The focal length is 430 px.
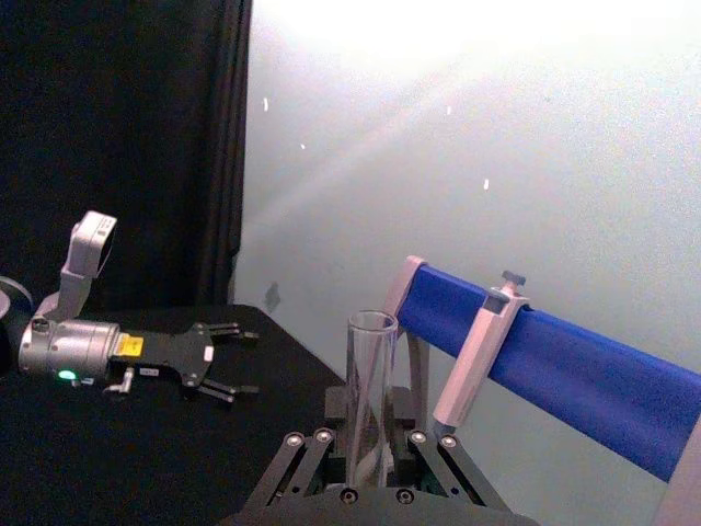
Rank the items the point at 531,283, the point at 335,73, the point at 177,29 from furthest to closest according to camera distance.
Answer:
1. the point at 177,29
2. the point at 335,73
3. the point at 531,283

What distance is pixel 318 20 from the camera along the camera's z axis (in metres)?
0.797

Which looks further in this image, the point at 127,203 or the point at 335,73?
the point at 127,203

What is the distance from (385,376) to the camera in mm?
139

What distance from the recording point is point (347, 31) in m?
0.727

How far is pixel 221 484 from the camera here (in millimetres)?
469

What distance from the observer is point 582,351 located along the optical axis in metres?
0.315

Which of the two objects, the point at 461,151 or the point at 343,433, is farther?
the point at 461,151

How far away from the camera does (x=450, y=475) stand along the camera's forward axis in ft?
0.393

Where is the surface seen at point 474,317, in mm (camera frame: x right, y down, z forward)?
(114, 49, 388)

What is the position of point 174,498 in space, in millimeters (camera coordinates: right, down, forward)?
(-179, 243, 441)

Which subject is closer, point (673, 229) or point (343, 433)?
point (343, 433)

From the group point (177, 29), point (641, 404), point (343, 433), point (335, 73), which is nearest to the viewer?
point (343, 433)

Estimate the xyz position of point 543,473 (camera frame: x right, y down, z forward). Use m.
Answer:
(0.209, 0.225, 0.456)

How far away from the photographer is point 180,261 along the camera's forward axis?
1.056 m

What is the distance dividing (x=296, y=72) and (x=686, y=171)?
70.6 centimetres

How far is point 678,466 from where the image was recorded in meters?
0.253

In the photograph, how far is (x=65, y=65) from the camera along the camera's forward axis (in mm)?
844

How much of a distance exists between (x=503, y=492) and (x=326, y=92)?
0.675 meters

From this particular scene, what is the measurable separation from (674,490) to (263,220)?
86.2 centimetres

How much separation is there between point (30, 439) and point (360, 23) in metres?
0.736

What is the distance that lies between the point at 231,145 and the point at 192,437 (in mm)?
724

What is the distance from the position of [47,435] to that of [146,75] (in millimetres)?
750
